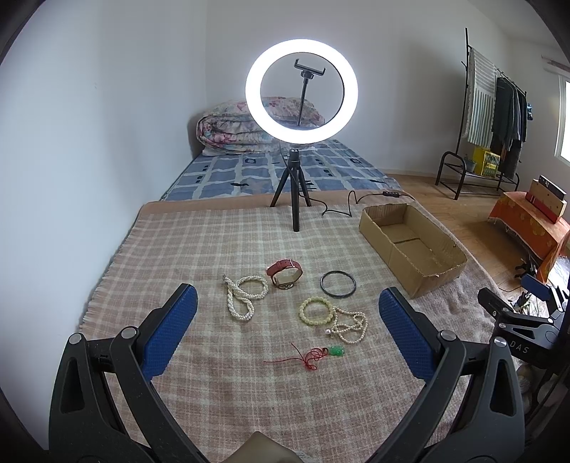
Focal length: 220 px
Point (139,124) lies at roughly 561 millimeters from the camera.
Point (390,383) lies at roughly 233 millimeters from the camera.
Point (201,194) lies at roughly 776 millimeters from the camera.
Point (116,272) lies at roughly 390 millimeters from the camera.
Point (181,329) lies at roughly 86 millimeters from the camera.
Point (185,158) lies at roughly 1074 millimeters from the camera.
